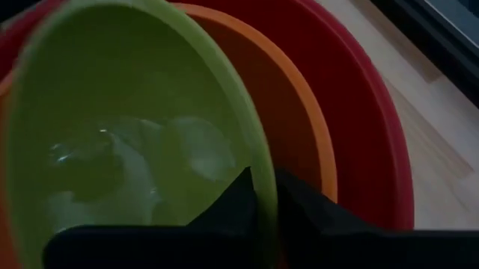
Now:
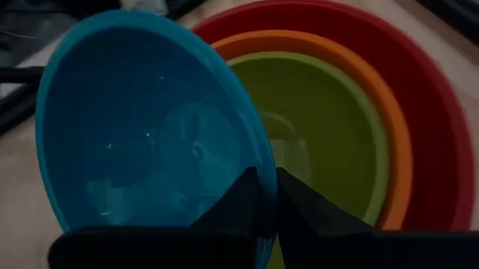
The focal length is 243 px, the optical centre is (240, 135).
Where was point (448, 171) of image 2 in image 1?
[384, 210]
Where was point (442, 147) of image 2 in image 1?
[378, 177]
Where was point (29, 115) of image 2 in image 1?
out of view
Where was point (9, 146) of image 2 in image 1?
out of view
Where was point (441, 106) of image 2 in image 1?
[379, 124]
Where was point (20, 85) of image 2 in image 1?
out of view
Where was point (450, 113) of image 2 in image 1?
[388, 133]
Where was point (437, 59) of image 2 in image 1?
[371, 51]
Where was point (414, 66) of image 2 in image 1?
[349, 67]
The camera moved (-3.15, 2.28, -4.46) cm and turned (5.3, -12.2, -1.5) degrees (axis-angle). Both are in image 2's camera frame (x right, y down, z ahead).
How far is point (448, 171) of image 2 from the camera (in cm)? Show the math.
Match in image 1: (384, 210)
Lens distortion: small
Without the rotation = (384, 210) rotated by (-5.3, 12.2, 1.5) degrees = (470, 257)
Shift in y = 257 - 171 = 86 px
Pixels from centre = 257 - 135 = 122 px
Depth = (focal length * move down - pixels from centre * move ahead) / shift = (243 * 2.28 - 122 * (-4.46)) / 86 = (554.04 - (-544.12)) / 86 = 1098.16 / 86 = 12.8 cm
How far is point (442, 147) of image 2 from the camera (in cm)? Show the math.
Match in image 1: (378, 177)
Lens distortion: small
Without the rotation = (378, 177) rotated by (-5.3, 12.2, 1.5) degrees = (460, 215)
Shift in y = 215 - 147 = 68 px
Pixels from centre = 215 - 135 = 80 px
Depth = (focal length * move down - pixels from centre * move ahead) / shift = (243 * 2.28 - 80 * (-4.46)) / 68 = (554.04 - (-356.8)) / 68 = 910.84 / 68 = 13.4 cm
